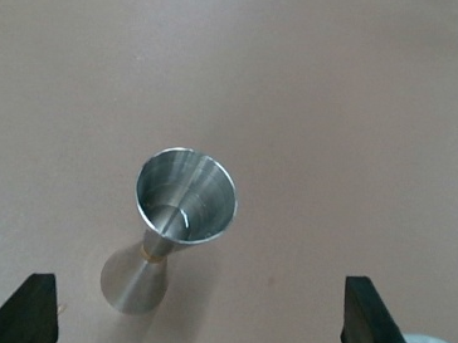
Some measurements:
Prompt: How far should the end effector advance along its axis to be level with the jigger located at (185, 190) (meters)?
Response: Around 0.077m

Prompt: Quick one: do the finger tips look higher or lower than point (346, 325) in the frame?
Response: Higher

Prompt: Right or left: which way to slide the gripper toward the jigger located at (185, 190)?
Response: Left

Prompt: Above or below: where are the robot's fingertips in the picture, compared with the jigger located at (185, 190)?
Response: Below

